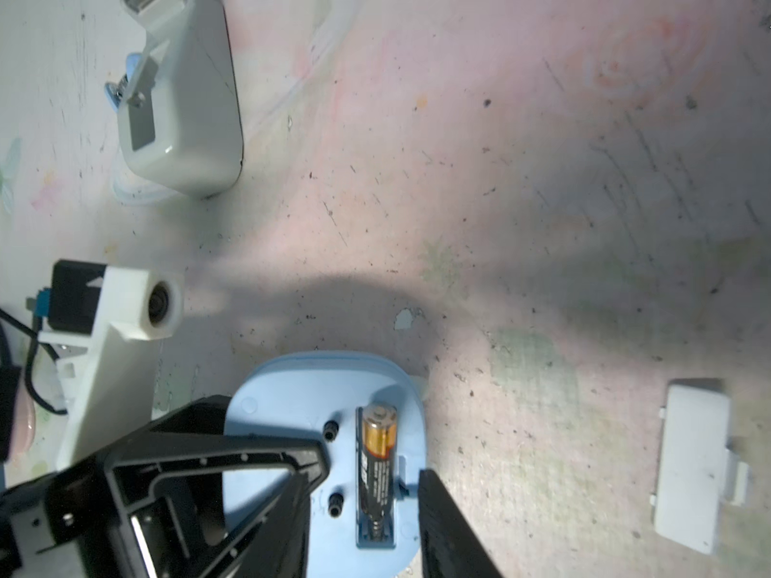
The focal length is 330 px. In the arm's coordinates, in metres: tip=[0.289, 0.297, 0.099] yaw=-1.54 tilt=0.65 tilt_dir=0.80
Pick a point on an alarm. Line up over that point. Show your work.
Alarm: at (303, 386)
Going straight down, the gripper lands at: (398, 439)
Offset right in the picture ~ -0.037 m
Offset up in the picture ~ 0.017 m
Picture right, in the arm's axes = (cos(yaw), sin(yaw)) = (cos(-1.54), sin(-1.54)) = (0.031, -1.000)
Picture up, in the arm's axes = (-sin(yaw), cos(yaw)) = (1.000, 0.031)
Move = offset right * picture right + offset up * picture up = -0.037 * (0.031, -1.000) + 0.017 * (1.000, 0.031) = (0.016, 0.038) m
New position = tip + move = (0.289, 0.297) + (0.016, 0.038) = (0.305, 0.335) m
Distance to move = sqrt(0.016**2 + 0.038**2) = 0.041 m
Lined up to begin with (within 0.02 m)? 0.041 >= 0.02, so no
